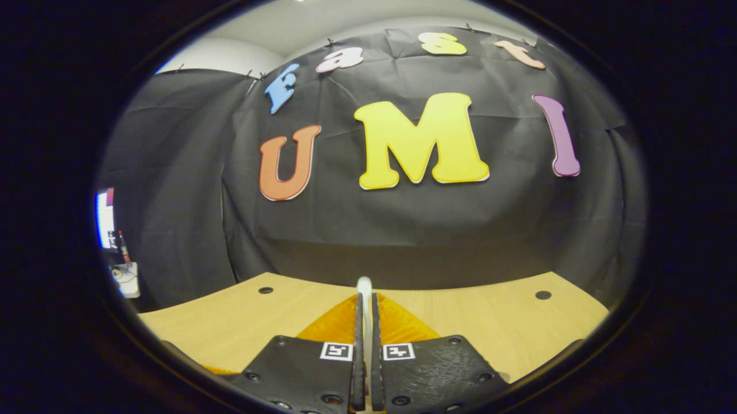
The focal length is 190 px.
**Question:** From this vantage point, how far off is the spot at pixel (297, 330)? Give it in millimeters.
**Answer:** 316

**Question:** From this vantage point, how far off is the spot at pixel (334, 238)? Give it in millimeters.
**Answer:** 542

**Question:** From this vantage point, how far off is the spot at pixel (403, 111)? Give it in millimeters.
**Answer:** 471

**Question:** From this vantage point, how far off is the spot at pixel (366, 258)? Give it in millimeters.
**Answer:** 519

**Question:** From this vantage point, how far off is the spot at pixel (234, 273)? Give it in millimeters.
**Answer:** 775

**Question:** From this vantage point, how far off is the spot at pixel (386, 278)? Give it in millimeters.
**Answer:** 517

